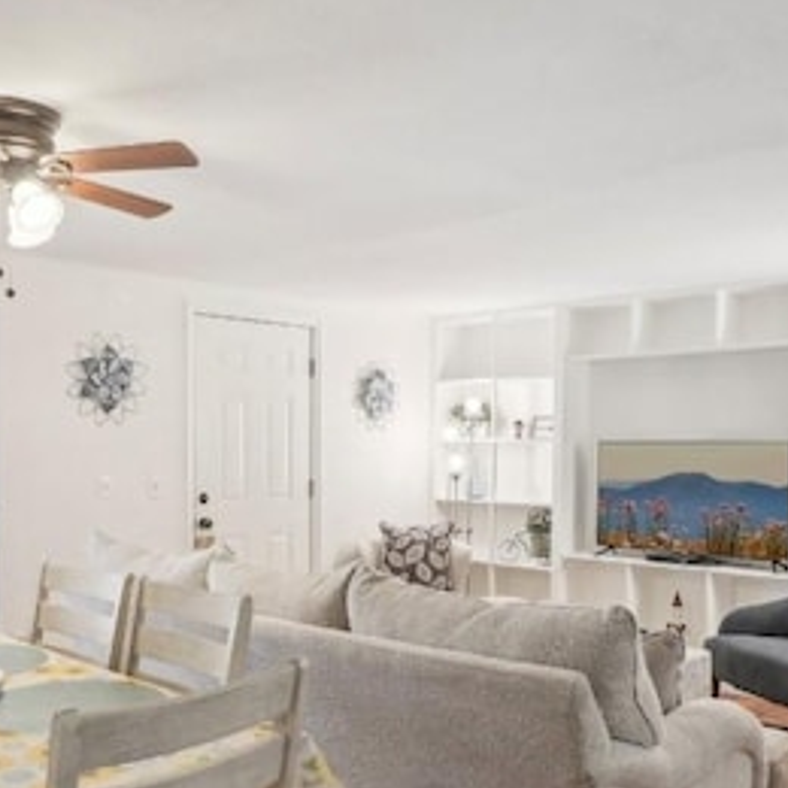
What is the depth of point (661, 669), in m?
2.50
